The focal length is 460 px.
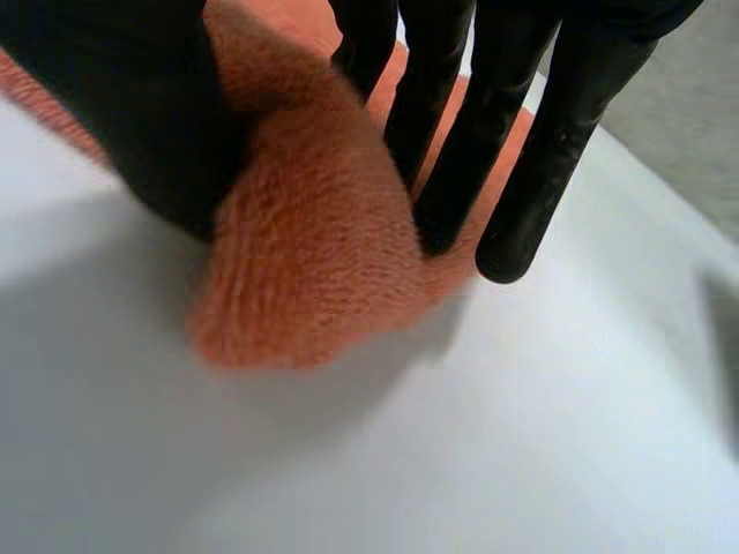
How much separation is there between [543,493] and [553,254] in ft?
0.435

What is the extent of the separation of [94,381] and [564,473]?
0.440ft

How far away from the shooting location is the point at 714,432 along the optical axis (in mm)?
209

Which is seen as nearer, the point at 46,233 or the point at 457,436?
the point at 46,233

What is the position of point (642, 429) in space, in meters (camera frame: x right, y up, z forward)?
(0.110, -0.062, 0.179)

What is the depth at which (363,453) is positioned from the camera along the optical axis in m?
0.111

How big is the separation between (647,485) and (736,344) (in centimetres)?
20.9

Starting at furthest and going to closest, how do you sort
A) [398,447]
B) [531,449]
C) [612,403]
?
[612,403] → [531,449] → [398,447]

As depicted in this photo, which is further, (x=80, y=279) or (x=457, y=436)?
(x=457, y=436)

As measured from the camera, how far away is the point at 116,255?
109 millimetres

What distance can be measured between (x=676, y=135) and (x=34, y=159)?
0.625m

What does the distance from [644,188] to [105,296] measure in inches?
19.86

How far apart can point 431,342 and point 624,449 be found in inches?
3.46

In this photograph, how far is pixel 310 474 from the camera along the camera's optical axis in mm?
101

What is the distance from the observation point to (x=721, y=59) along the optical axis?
48.3 cm

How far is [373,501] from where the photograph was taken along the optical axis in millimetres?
105

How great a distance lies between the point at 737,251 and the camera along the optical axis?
53.0cm

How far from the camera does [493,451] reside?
132 mm

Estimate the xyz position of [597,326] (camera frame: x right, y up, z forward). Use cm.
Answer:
(10.9, -2.5, 21.2)

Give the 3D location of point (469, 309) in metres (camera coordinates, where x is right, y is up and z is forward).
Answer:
(0.037, -0.013, 0.163)

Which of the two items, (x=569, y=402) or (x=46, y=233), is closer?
(x=46, y=233)

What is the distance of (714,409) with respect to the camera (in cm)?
22.3

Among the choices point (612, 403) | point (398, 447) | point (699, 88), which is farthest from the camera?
point (699, 88)
